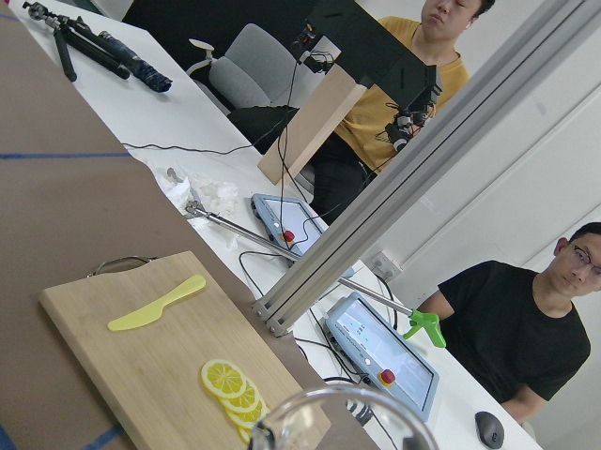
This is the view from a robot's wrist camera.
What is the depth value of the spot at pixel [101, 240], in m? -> 0.607 metres.
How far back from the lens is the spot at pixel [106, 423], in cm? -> 43.7 centimetres.
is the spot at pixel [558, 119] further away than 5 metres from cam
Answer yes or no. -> No.
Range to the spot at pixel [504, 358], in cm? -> 144.3 centimetres.
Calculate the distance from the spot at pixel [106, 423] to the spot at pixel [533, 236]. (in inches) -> 90.3 inches.
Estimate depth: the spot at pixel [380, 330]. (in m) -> 1.070 metres.
